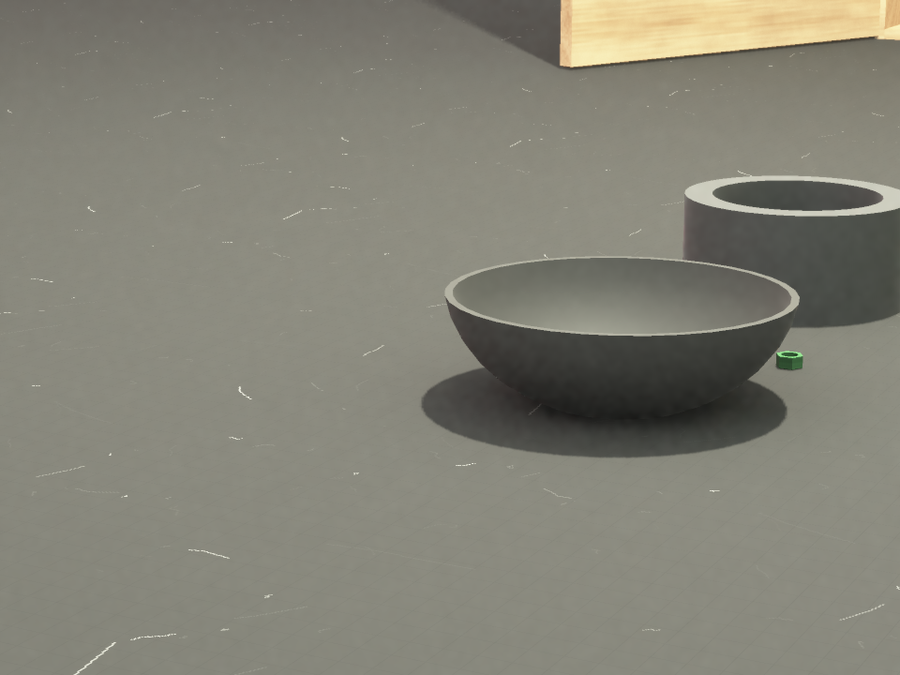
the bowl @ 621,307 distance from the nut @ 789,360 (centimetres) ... 7.0
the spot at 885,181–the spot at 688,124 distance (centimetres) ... 24.5
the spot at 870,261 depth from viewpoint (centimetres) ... 93.3
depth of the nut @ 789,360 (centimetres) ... 86.0
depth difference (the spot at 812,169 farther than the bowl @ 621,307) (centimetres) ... 45.3
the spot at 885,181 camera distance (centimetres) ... 128.0
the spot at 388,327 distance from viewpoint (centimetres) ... 92.8
